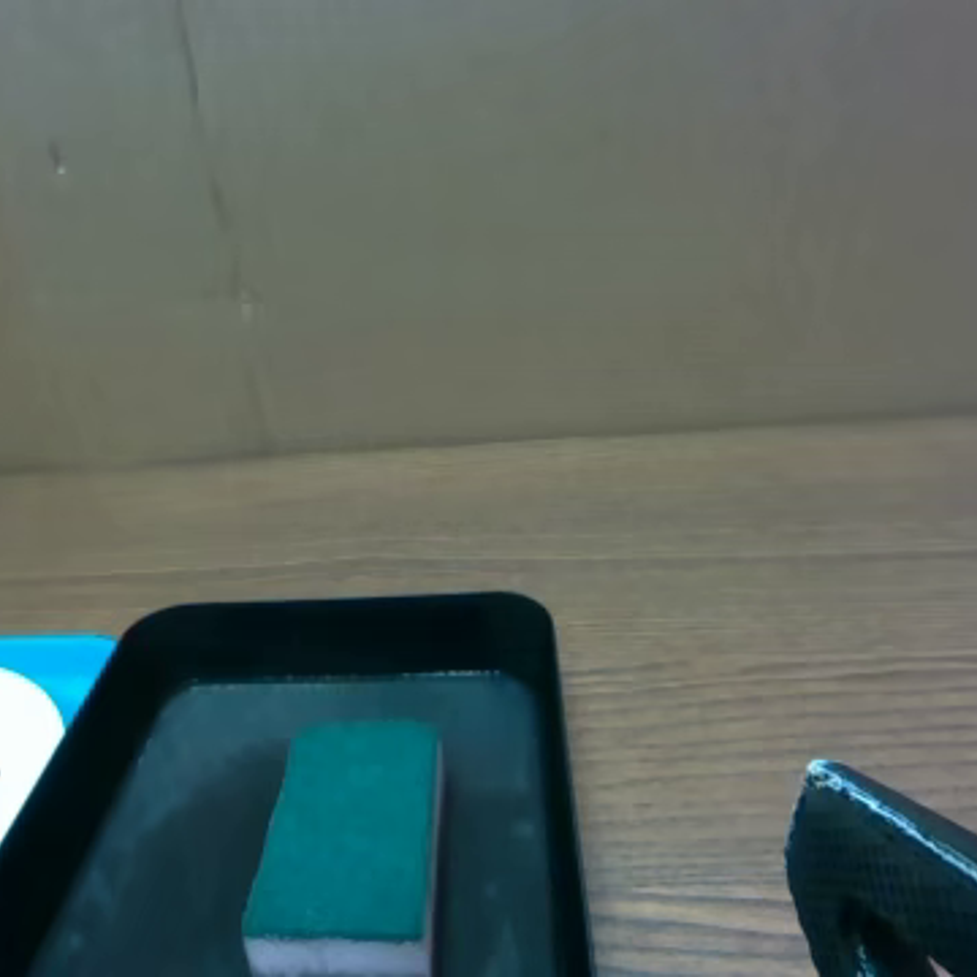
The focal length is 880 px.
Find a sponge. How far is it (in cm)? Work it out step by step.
Pixel: (337, 910)
Endpoints: (264, 849), (435, 849)
Apparent size = 435 - 264 = 171 px
Actual size: about 5.5 cm
Depth = focal length * actual size / apparent size = 880 * 5.5 / 171 = 28.3 cm
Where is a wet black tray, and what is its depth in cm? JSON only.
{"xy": [109, 896], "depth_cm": 31.2}
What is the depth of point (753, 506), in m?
0.507
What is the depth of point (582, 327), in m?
0.577
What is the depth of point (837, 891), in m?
0.086
